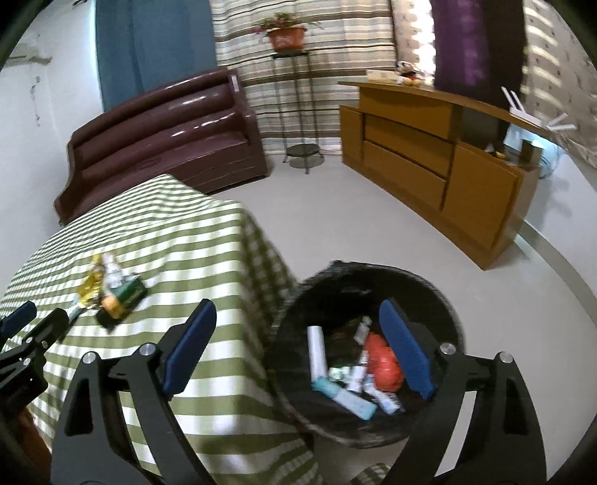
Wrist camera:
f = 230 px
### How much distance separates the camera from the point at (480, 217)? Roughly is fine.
approximately 29 in

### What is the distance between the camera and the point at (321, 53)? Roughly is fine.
approximately 54 in

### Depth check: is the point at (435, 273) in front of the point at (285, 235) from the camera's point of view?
yes

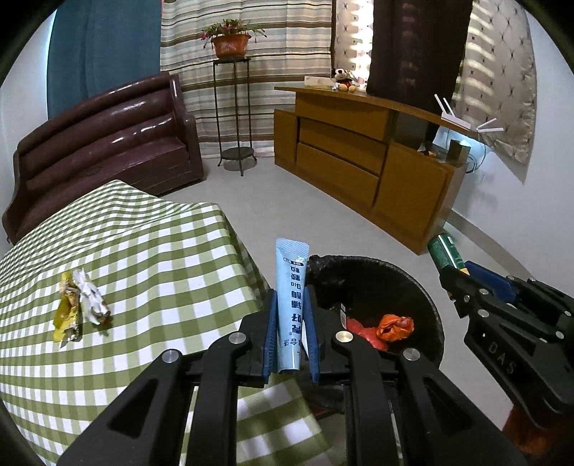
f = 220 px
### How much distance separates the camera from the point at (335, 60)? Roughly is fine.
approximately 53 in

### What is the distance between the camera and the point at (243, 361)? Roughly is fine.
approximately 3 in

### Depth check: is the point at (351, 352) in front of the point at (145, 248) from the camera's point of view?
yes

